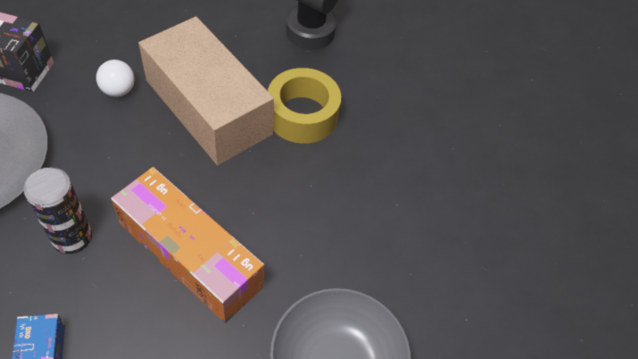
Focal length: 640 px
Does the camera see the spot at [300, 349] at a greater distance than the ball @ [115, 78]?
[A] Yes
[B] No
[B] No
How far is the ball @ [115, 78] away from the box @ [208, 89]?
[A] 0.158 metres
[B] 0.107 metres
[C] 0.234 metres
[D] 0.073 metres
[A] 0.158 metres
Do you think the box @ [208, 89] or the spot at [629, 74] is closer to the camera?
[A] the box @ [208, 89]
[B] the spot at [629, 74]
[A] the box @ [208, 89]
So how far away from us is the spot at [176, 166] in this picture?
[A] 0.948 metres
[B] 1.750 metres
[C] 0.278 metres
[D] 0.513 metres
[A] 0.948 metres
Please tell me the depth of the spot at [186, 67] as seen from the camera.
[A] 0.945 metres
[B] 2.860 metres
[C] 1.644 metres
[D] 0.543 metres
[A] 0.945 metres
